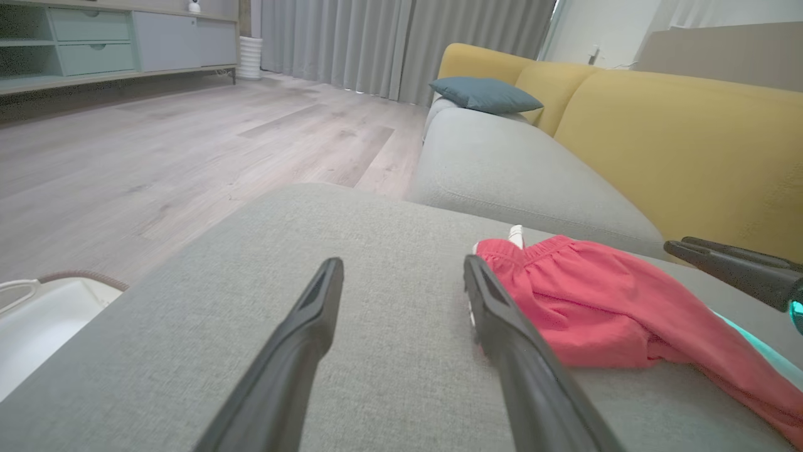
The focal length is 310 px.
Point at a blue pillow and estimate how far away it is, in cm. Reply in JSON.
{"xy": [483, 94], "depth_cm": 157.2}
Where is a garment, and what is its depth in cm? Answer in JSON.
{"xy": [596, 307], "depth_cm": 24.6}
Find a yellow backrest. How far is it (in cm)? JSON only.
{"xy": [665, 126], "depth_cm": 79.2}
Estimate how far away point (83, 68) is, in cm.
142.5
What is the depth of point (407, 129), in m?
2.43
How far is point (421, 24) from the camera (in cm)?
315.6
